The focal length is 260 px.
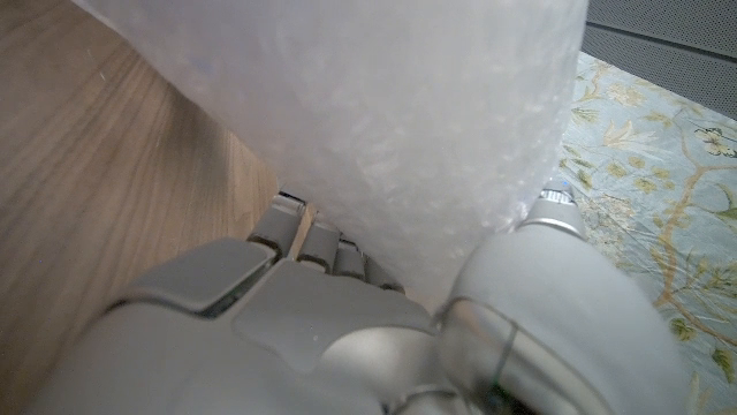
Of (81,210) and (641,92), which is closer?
(81,210)

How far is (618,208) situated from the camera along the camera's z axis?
18.03 inches

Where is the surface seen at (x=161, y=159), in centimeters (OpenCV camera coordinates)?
(-17.8, -4.4, 21.5)

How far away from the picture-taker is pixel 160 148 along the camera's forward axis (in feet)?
0.725

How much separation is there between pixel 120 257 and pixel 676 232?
69.8cm

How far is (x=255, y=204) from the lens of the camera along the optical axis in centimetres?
33.4

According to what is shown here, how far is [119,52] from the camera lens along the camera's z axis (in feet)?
0.747

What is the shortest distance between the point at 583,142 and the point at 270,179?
0.632 metres

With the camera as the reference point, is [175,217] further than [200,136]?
No

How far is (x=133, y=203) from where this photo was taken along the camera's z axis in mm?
170

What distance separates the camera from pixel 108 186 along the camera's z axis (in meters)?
0.159

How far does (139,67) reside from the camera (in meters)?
0.245

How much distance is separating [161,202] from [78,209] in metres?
0.056

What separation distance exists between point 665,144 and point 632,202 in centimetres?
16.2

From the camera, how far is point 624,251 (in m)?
0.425

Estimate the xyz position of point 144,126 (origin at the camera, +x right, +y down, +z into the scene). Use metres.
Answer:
(-0.191, -0.070, 0.214)

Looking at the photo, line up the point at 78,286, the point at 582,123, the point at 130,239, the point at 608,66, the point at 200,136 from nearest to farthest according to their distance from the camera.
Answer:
the point at 78,286
the point at 130,239
the point at 200,136
the point at 582,123
the point at 608,66

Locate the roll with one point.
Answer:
[379,115]
